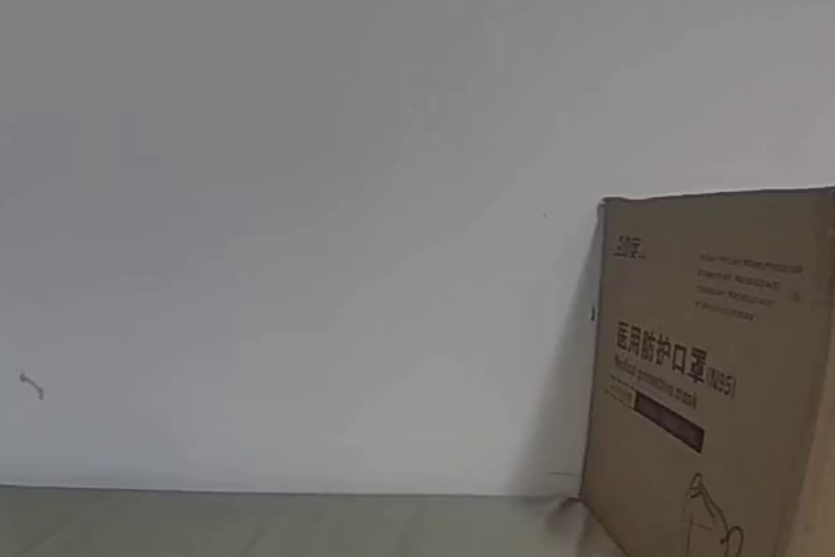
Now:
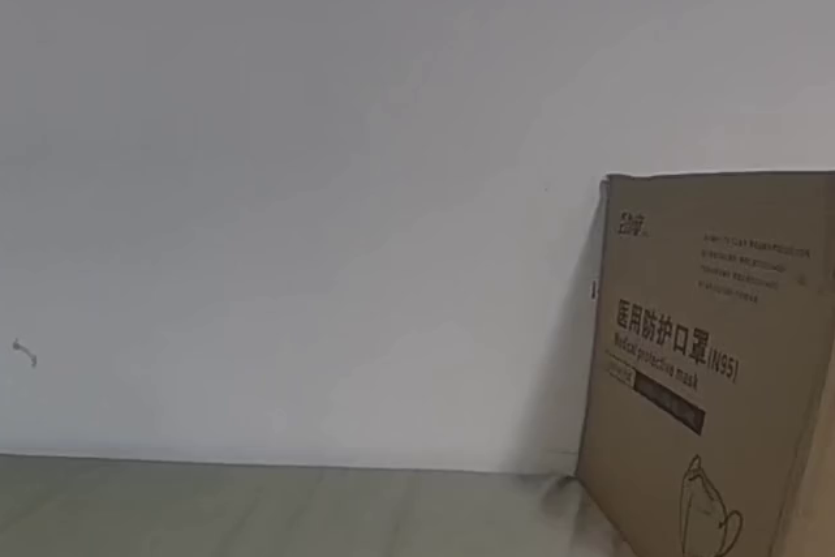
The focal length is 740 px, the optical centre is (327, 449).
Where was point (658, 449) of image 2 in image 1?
[659, 468]
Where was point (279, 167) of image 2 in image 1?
[279, 198]
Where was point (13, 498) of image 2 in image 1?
[22, 529]
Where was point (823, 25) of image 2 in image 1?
[813, 41]
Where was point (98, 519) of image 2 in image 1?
[106, 549]
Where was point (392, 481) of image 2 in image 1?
[397, 507]
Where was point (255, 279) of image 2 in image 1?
[258, 309]
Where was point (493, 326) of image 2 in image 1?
[494, 351]
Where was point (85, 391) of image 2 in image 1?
[91, 423]
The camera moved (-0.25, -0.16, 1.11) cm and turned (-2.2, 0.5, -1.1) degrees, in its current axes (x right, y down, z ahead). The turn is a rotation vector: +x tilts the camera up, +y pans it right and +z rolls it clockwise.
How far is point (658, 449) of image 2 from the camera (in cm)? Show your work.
Match in image 1: (659, 468)
Lens distortion: too large to triangulate
Depth ≈ 90.7 cm
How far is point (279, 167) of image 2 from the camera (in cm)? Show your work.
Match in image 1: (279, 198)
Lens distortion: too large to triangulate
Depth ≈ 107.7 cm
